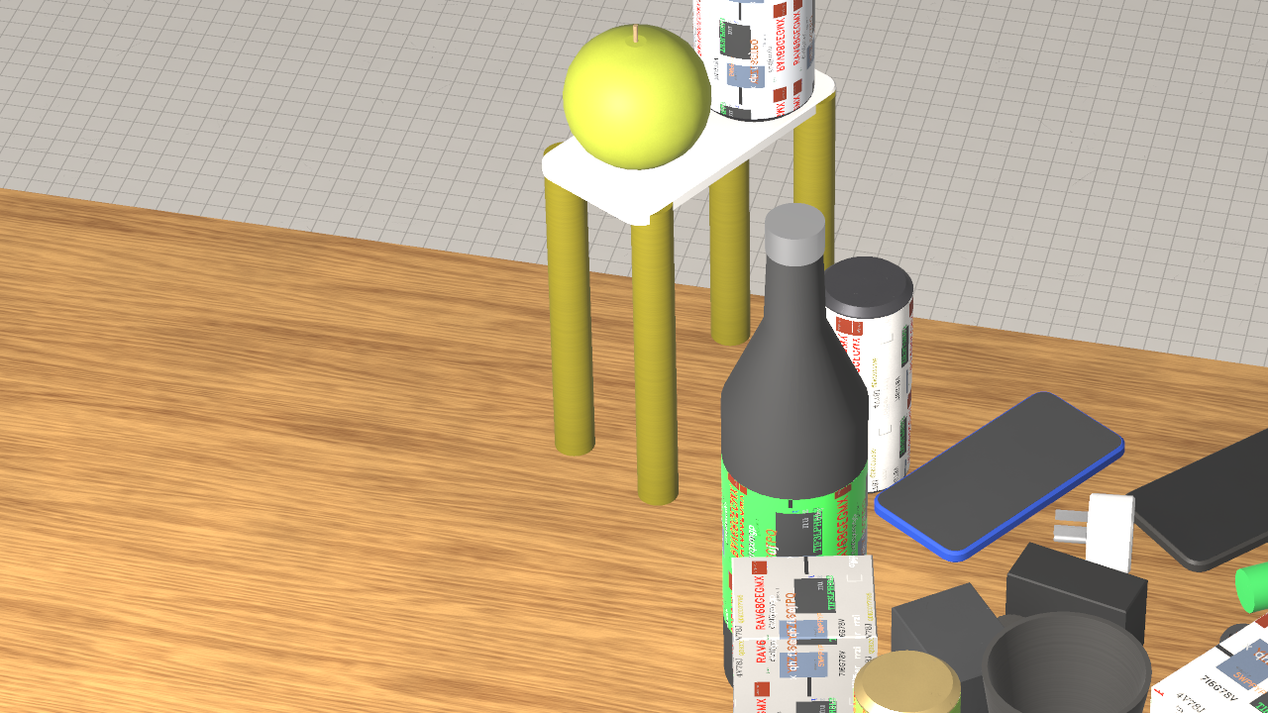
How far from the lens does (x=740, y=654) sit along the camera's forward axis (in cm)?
244.2

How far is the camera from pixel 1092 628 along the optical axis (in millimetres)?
2499

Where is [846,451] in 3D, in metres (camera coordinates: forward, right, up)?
(2.468, 0.108, -0.048)

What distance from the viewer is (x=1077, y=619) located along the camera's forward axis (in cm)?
249.9

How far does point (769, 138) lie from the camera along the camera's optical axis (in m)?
2.626

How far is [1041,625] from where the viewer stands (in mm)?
2501

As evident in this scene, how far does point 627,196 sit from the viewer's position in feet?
8.478

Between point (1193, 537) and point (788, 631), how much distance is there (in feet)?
1.055

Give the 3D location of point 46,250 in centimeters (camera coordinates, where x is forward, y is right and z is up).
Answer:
(289.3, -35.2, 6.4)

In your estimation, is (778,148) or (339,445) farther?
(778,148)

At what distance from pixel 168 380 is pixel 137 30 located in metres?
1.697

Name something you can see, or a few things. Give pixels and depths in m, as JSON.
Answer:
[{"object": "bottle", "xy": [792, 420], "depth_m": 2.449}]

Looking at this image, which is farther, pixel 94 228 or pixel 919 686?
pixel 94 228

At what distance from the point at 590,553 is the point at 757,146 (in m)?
0.246

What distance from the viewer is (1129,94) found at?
14.254ft

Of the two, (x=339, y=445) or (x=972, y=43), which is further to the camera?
(x=972, y=43)

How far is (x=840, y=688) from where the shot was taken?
8.061 ft

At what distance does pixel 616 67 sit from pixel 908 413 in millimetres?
277
